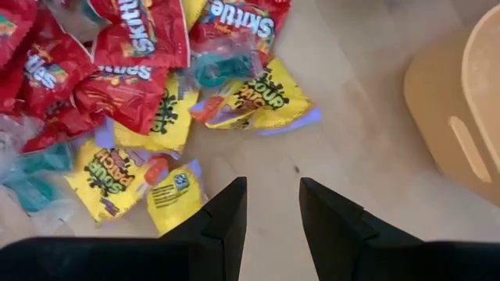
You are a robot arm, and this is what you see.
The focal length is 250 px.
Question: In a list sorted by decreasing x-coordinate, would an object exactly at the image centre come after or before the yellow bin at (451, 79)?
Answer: after

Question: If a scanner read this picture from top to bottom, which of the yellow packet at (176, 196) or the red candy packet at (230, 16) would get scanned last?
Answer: the yellow packet

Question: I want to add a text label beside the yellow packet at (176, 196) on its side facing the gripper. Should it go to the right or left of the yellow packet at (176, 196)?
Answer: right

